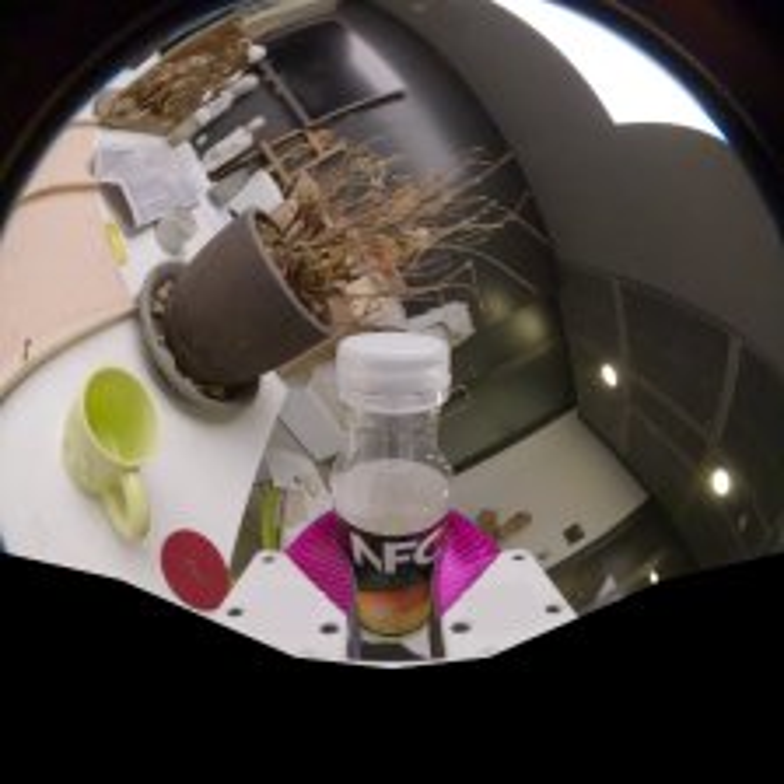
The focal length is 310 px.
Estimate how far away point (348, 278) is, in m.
0.371
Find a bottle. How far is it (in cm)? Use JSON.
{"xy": [393, 474], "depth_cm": 9.2}
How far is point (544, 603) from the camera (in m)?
0.063
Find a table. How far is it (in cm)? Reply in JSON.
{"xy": [225, 470], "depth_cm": 35.7}
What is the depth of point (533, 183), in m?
2.017
